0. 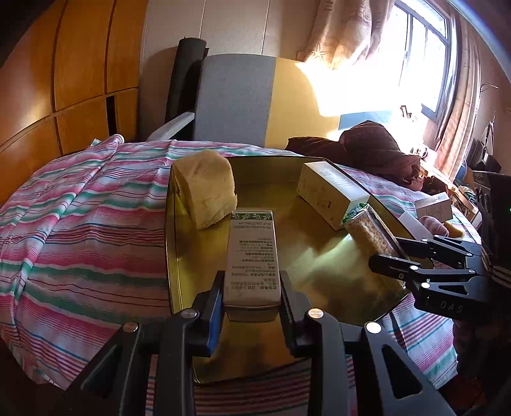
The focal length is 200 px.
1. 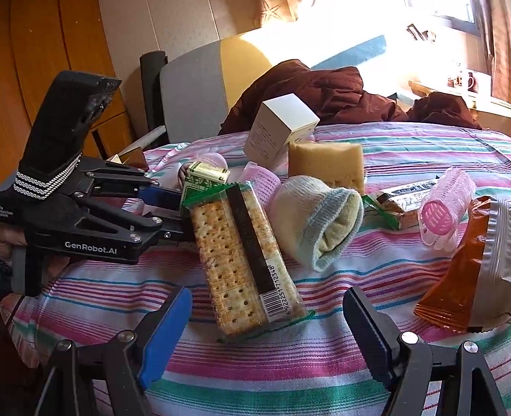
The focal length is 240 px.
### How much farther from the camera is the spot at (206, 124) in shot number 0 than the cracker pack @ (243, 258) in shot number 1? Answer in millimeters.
758 mm

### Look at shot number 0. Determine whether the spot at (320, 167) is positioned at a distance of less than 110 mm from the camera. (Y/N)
N

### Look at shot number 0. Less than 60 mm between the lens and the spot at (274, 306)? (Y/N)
N

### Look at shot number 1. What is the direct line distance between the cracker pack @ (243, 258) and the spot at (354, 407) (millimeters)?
106 mm

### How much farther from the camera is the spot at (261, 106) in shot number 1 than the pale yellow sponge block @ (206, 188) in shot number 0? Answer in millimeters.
49 mm

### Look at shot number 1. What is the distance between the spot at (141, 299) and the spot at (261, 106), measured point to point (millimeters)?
227 mm

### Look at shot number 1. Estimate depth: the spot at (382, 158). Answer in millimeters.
294 mm

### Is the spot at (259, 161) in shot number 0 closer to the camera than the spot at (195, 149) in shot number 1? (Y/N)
Y

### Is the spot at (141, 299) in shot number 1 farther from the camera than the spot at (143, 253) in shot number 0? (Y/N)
N

